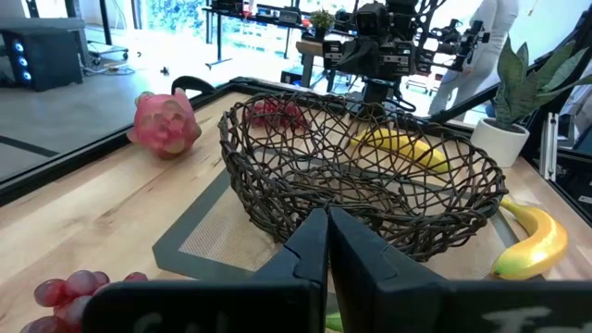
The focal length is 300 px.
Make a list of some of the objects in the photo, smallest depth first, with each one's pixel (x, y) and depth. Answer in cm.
red grape bunch: [68, 298], 20.1 cm
gray baking mat: [215, 238], 32.7 cm
yellow banana: [547, 242], 34.9 cm
pink dragon fruit: [166, 125], 41.3 cm
green potted plant: [519, 93], 57.5 cm
black computer tower: [42, 59], 282.2 cm

